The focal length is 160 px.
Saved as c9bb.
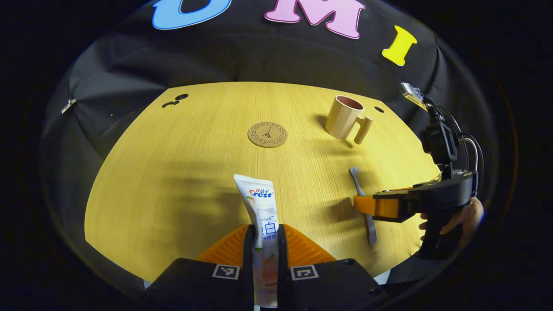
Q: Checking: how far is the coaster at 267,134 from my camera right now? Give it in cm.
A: 34.1 centimeters
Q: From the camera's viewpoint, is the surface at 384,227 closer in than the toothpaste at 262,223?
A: no
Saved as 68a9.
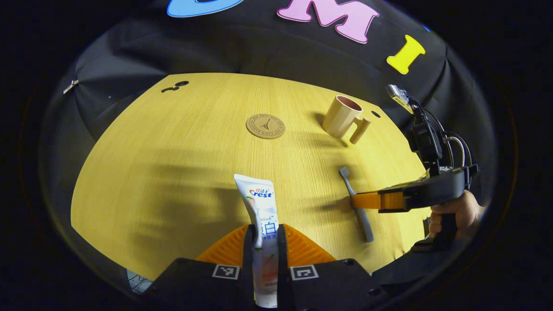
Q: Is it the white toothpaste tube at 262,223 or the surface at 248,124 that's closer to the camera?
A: the white toothpaste tube at 262,223
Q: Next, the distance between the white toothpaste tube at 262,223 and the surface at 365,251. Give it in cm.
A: 21.7 centimeters
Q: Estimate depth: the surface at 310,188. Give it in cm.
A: 25.7 centimeters
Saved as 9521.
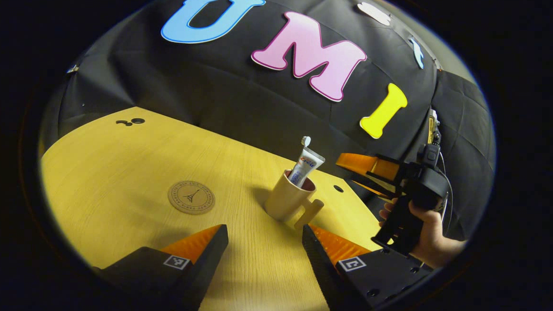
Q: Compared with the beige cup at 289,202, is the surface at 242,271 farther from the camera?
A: no
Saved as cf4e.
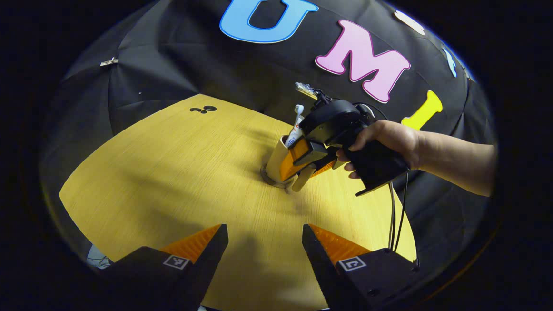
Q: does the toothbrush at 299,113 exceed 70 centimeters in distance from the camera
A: no
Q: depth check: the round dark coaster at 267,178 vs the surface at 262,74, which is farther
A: the surface at 262,74
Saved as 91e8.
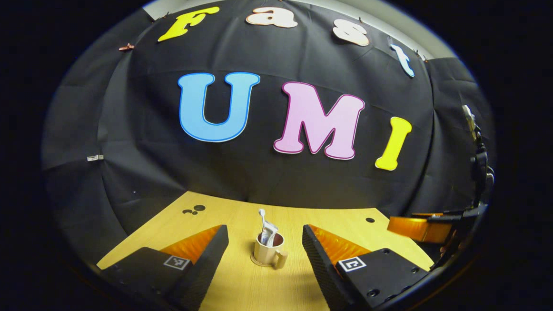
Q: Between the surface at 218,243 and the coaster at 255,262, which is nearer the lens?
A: the surface at 218,243
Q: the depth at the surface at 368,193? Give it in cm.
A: 67.8 centimeters
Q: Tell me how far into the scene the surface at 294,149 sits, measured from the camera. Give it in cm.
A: 58.1 centimeters
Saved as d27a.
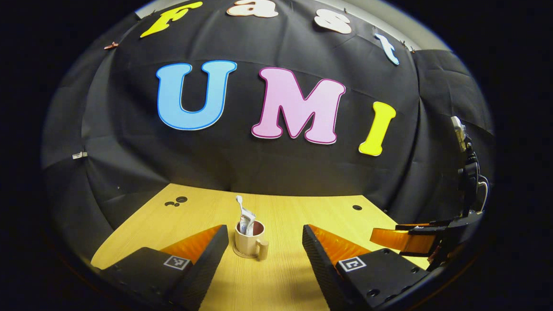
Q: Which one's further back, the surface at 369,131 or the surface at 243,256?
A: the surface at 369,131
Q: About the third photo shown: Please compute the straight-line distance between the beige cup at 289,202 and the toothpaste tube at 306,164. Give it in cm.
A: 8.8 centimeters
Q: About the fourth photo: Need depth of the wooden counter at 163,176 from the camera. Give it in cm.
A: 23.7 centimeters
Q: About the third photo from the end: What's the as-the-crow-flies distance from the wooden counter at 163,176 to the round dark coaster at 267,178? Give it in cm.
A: 23.3 centimeters
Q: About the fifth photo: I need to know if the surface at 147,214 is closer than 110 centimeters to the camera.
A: yes
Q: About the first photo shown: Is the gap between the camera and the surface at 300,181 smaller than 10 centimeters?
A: no
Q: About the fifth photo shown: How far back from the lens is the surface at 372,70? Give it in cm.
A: 51.2 centimeters
